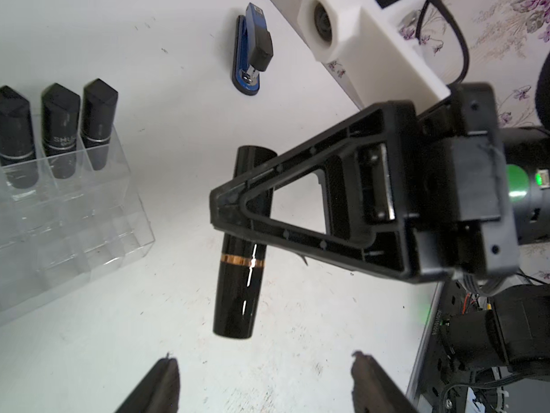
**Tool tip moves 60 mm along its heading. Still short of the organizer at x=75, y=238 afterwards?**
yes

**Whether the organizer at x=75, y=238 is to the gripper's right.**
no

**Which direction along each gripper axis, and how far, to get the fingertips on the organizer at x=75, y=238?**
left 153 mm / down 45 mm / forward 138 mm

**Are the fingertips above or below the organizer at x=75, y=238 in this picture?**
below

